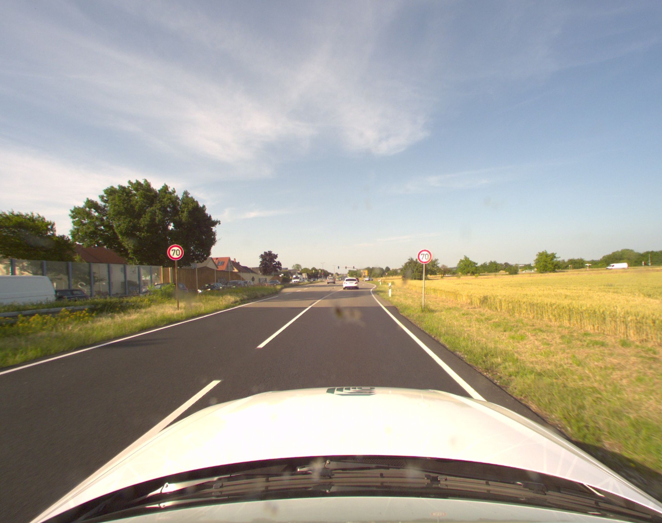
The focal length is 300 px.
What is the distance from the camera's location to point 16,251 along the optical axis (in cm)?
2473

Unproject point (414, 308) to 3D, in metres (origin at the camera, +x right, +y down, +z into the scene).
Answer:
(3.84, 2.11, 13.16)

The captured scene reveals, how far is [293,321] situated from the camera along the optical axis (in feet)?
33.5

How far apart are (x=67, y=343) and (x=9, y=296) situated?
24.5 ft

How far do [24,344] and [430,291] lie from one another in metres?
23.4

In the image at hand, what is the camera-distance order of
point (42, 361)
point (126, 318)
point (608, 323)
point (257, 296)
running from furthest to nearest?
1. point (257, 296)
2. point (126, 318)
3. point (608, 323)
4. point (42, 361)

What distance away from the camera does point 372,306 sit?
1490 cm

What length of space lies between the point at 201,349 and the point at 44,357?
2.84 meters

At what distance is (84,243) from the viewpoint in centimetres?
3682

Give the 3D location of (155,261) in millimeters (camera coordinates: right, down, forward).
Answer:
(-22329, 89, 39175)

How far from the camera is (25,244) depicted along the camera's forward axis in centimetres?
2494

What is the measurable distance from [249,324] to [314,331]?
2728 mm

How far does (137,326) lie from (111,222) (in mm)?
32571

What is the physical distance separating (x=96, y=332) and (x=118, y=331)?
1.63ft

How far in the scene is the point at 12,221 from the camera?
2394cm

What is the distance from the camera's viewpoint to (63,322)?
8.72 meters

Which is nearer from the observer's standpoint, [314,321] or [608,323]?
[608,323]

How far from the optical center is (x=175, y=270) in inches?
1497

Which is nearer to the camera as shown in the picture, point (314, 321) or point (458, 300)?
point (314, 321)

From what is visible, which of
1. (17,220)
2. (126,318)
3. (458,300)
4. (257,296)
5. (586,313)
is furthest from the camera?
(17,220)

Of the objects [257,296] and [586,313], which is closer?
[586,313]

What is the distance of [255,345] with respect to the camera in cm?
673

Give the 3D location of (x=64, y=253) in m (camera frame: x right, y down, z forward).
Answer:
(-23.78, -0.65, 28.03)
